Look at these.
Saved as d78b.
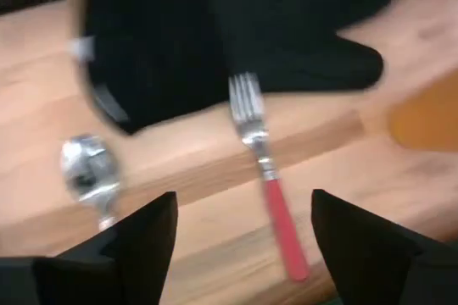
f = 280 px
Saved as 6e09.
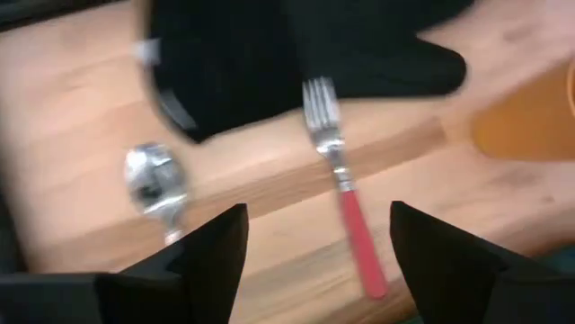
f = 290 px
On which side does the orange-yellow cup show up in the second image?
right
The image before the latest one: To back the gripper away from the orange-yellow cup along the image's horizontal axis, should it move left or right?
left
